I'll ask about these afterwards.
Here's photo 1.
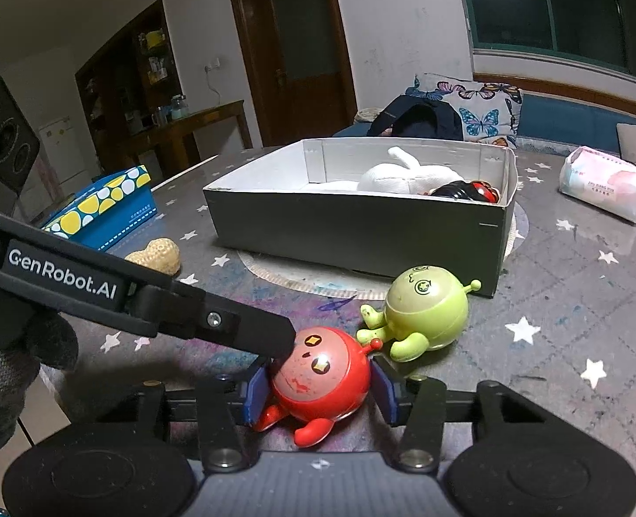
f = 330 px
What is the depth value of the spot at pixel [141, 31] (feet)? Estimated at 8.2 feet.
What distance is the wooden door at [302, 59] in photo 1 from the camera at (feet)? I'd estimate 7.5 feet.
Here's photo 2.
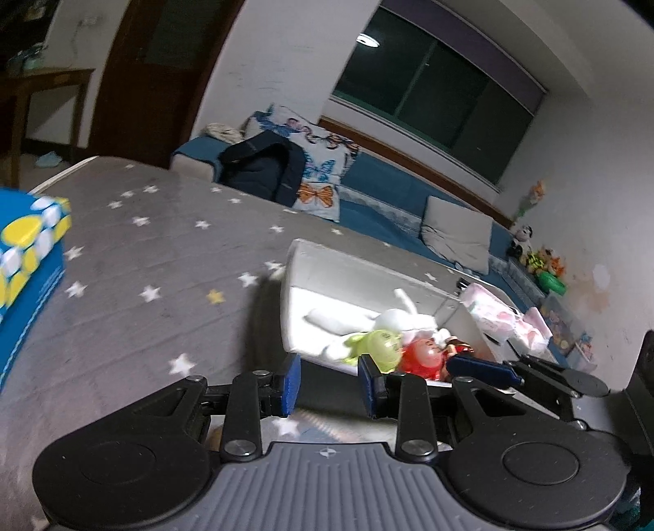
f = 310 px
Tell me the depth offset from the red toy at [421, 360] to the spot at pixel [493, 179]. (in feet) By about 8.2 feet.
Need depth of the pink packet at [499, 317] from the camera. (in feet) 1.8 feet or so.
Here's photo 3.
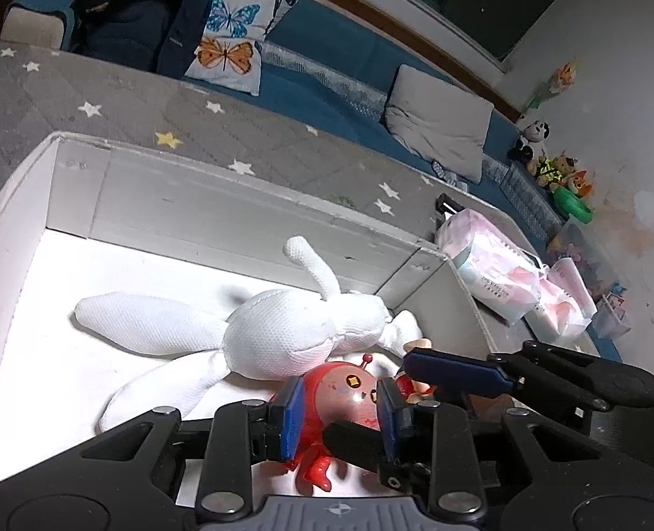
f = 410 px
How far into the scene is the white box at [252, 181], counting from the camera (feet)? Around 0.8 feet.
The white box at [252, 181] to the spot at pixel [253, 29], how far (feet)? It comes to 4.6 feet.
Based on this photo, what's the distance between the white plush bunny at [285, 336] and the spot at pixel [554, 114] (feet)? Best guess: 9.0 feet.
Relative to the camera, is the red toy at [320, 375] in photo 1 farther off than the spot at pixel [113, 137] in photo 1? no
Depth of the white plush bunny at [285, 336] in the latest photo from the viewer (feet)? Approximately 0.6 feet.
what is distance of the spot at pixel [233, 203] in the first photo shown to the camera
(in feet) It's roughly 1.0 feet from the lens.
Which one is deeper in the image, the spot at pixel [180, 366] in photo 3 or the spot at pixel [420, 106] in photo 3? It's the spot at pixel [420, 106] in photo 3.
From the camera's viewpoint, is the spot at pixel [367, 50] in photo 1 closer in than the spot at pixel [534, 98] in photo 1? no
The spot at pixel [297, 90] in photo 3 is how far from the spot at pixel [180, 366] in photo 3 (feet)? It's about 5.2 feet.
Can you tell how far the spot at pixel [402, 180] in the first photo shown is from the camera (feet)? It's about 1.1 feet away.
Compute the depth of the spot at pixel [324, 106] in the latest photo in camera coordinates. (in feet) I'd estimate 5.2 feet.
